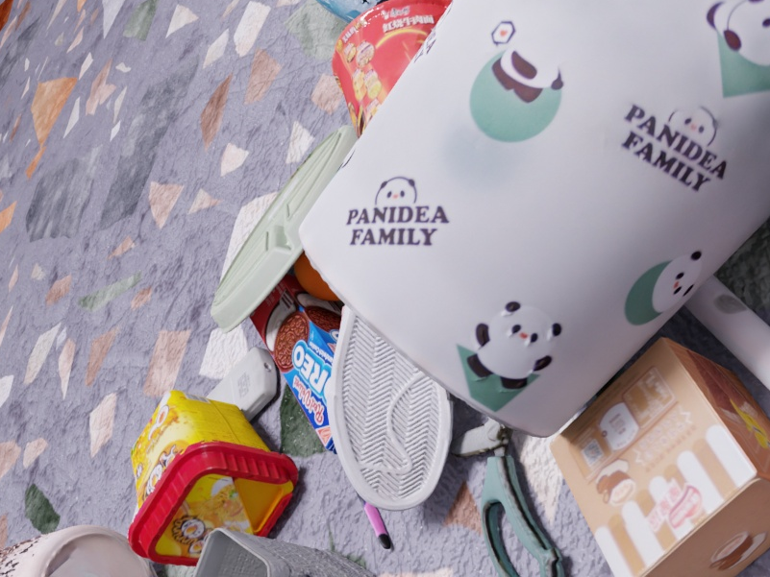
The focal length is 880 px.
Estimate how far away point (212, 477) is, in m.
0.701
